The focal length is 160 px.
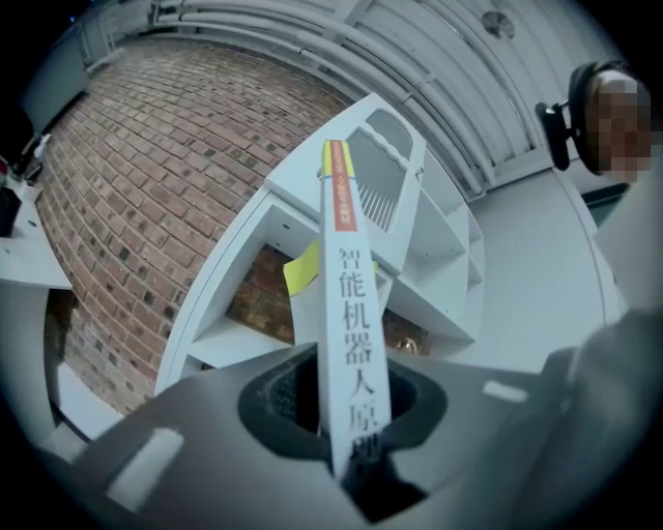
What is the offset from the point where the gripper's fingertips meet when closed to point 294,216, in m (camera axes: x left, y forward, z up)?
(0.071, 0.128, 0.129)

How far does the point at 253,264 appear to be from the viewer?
1.536 ft

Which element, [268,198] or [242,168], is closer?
[268,198]

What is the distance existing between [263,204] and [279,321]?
38.9 cm

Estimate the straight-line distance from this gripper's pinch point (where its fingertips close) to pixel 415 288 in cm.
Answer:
30.2

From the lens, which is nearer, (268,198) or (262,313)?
(268,198)

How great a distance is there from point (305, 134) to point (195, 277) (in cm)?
77.2

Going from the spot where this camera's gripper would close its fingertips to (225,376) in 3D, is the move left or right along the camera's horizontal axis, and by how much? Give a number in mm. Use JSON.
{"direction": "left", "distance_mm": 59}

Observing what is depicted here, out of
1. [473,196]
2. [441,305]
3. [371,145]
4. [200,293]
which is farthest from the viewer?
[473,196]

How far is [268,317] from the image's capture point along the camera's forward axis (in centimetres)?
46.6

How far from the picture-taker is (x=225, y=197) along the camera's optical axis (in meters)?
0.45

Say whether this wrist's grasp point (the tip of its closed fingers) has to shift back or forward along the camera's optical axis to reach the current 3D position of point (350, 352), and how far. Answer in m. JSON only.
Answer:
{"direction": "back", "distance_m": 0.047}

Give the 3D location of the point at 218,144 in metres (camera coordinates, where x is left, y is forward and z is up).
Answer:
(0.459, 0.440, 0.476)

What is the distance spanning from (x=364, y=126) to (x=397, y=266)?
0.37m

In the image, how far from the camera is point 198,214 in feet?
1.32

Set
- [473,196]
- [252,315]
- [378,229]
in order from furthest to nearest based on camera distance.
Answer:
[473,196] > [252,315] > [378,229]

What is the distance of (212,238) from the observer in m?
0.42

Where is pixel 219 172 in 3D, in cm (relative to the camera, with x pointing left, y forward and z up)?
(41.8, 44.3, 33.6)

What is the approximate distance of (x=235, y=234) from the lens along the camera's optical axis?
7.65 inches

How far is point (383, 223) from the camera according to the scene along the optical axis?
1.038 feet

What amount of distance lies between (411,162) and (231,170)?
623 mm

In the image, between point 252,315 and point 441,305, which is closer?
point 252,315

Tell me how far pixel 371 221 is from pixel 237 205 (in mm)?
455

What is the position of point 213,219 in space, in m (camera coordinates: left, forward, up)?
(0.393, 0.426, 0.146)

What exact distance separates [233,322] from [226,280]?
208 millimetres

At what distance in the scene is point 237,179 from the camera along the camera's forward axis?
473 millimetres

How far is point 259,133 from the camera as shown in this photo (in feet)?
1.71
